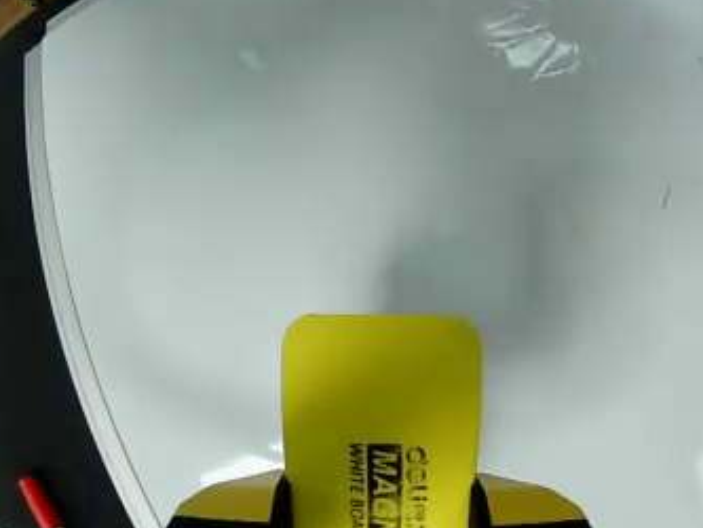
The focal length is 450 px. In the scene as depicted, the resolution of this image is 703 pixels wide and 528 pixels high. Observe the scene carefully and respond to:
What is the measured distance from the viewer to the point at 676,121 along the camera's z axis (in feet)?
0.701

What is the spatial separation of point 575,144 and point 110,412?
0.291m

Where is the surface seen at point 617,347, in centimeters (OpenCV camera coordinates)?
(13.5, 4.2, 19.5)

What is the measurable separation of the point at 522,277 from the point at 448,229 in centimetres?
4.3

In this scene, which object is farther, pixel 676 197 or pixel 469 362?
pixel 676 197

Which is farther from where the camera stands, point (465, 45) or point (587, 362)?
point (465, 45)

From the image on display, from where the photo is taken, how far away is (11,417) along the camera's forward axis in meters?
0.212

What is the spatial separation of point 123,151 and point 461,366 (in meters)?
0.225

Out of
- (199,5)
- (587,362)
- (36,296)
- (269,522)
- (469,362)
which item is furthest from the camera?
(199,5)

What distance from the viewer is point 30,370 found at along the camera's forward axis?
0.215 metres

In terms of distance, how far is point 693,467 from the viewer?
0.179m

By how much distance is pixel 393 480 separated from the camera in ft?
0.299

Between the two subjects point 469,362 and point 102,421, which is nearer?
point 469,362

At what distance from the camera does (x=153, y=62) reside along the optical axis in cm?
24.0

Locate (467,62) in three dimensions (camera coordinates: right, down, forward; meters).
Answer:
(0.063, -0.114, 0.226)

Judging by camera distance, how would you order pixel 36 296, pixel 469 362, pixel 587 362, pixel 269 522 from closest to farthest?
1. pixel 269 522
2. pixel 469 362
3. pixel 587 362
4. pixel 36 296

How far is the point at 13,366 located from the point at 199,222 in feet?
0.523

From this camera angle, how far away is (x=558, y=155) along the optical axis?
214 millimetres

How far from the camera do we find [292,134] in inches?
8.83

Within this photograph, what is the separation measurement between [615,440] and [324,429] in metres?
0.178

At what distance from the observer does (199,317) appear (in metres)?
0.211

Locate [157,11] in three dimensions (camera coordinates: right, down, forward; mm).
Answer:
(-135, -173, 248)

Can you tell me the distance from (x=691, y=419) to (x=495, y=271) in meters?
0.148
